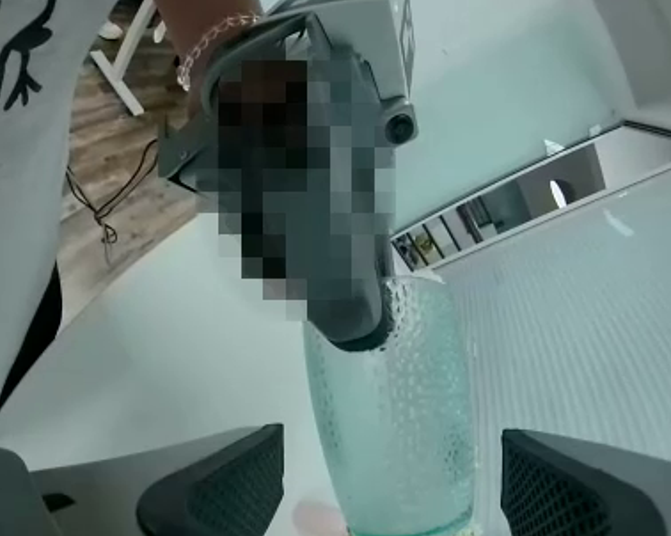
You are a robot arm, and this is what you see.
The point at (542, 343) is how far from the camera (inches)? 20.5 inches
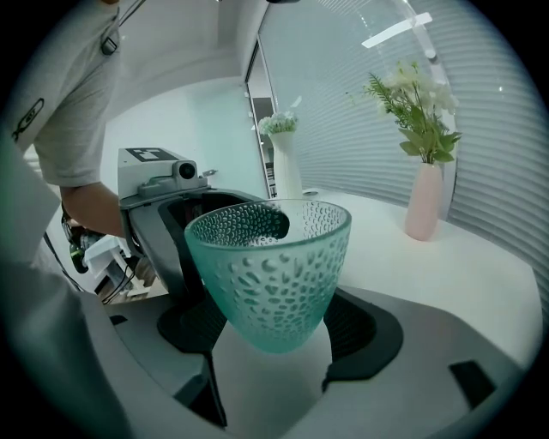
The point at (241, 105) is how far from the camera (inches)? 59.4 inches
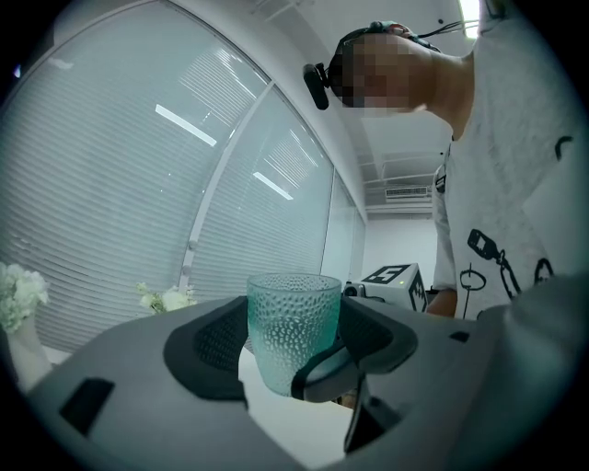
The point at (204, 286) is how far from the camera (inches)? 19.1 inches
